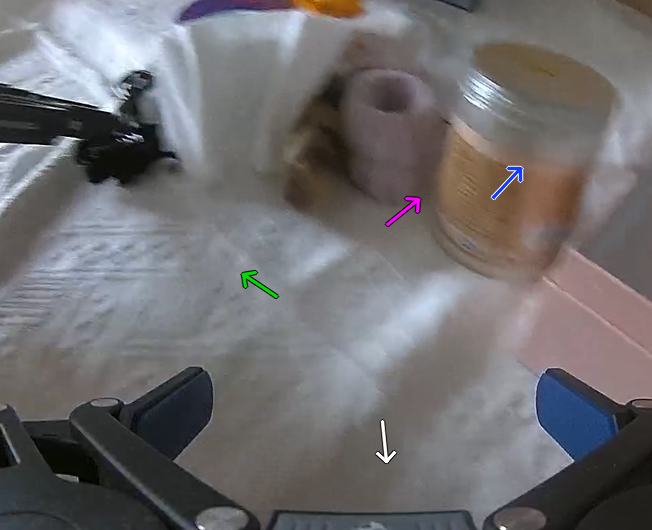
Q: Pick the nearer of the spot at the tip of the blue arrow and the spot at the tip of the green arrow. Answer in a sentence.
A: The spot at the tip of the blue arrow and the spot at the tip of the green arrow differ in depth, and the closer of them is the spot at the tip of the blue arrow.
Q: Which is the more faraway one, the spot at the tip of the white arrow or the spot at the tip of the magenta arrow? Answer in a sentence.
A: Seen from the camera, of the spot at the tip of the white arrow and the spot at the tip of the magenta arrow the further one is the spot at the tip of the magenta arrow.
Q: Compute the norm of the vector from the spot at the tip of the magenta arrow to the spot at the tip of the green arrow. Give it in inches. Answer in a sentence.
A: Between the spot at the tip of the magenta arrow and the spot at the tip of the green arrow, the distance is 4.5 in.
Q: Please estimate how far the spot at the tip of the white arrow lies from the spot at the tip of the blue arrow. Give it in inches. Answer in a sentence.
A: distance from the spot at the tip of the white arrow to the spot at the tip of the blue arrow is roughly 5.6 in
